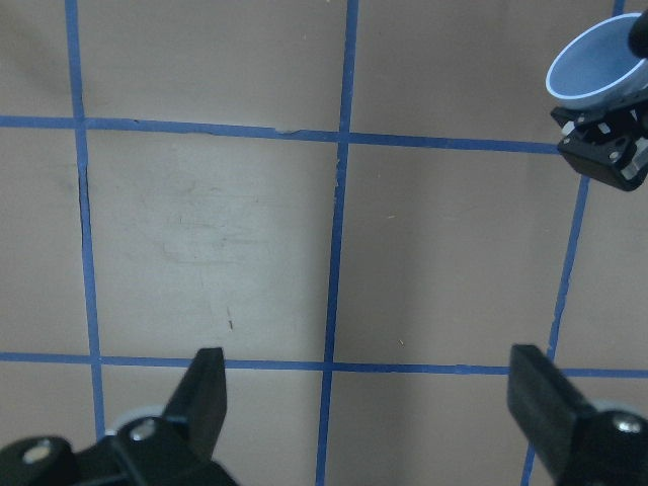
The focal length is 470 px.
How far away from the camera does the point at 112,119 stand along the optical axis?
0.428 meters

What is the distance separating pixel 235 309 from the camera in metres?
0.480

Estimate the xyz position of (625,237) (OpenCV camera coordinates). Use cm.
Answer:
(29.9, -0.4, 48.2)

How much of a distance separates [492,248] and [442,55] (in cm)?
19.3

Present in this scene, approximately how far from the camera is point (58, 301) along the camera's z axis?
46.8 cm

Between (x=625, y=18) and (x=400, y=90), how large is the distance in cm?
17.8

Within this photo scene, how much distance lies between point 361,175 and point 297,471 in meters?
0.339

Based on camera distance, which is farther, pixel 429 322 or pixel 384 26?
pixel 429 322

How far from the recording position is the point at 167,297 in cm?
47.3

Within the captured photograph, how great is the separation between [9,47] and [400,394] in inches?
19.65

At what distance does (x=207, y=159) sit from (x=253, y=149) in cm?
4.4

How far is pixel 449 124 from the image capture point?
1.457ft

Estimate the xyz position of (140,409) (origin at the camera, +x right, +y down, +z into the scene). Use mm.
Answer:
(-204, 179, 504)

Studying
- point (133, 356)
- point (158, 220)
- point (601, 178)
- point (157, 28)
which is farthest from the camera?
point (133, 356)

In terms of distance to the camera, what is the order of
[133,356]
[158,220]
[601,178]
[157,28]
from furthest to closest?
[133,356]
[158,220]
[157,28]
[601,178]

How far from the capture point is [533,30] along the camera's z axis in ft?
1.401

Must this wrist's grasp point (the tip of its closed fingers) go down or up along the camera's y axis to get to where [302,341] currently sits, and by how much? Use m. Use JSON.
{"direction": "down", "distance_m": 0.066}

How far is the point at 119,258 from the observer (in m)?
0.461

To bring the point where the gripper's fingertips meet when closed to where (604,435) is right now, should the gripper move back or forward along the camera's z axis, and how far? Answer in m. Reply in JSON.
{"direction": "back", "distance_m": 0.064}

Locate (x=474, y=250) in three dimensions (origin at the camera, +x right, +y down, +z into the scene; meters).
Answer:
(0.143, 0.009, 0.477)

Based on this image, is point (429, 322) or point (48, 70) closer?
point (48, 70)

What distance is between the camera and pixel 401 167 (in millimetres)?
452

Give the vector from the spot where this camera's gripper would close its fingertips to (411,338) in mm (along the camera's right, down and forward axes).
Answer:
(72, 64, 339)

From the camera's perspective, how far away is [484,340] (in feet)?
1.651

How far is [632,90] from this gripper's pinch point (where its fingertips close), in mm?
266

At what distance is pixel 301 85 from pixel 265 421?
35.1 cm

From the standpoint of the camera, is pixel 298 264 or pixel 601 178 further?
pixel 298 264
